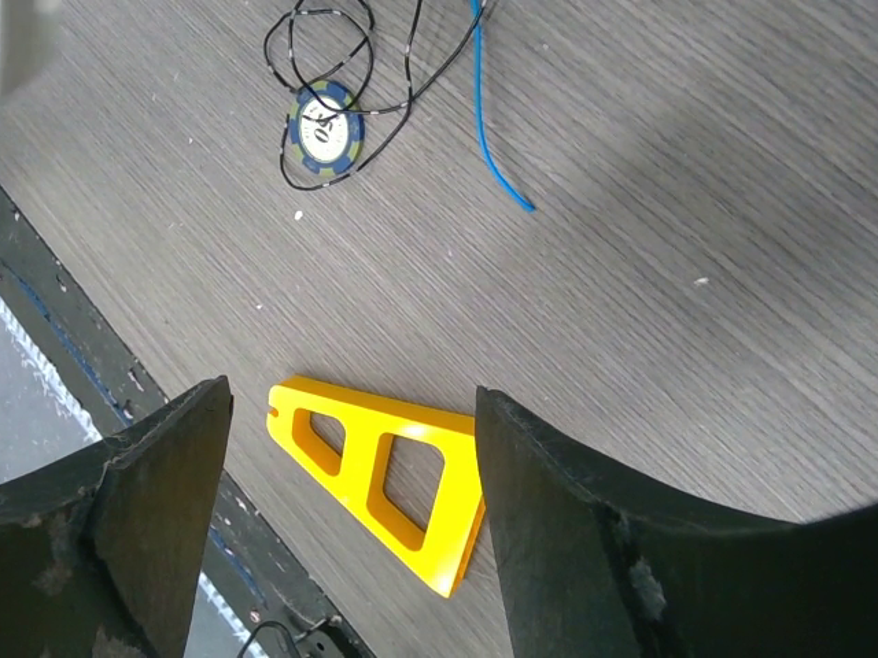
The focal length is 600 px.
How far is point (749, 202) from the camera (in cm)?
17.7
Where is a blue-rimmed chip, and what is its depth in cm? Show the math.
Pixel: (323, 130)
Edge pixels: (325, 81), (325, 176)
Apparent span = 176 − 81 = 95 px
Actual span ≈ 3.9 cm
Depth = focal length × actual span / apparent span = 600 × 3.9 / 95 = 24.6 cm
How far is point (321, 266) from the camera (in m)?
0.288
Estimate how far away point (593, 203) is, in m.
0.204
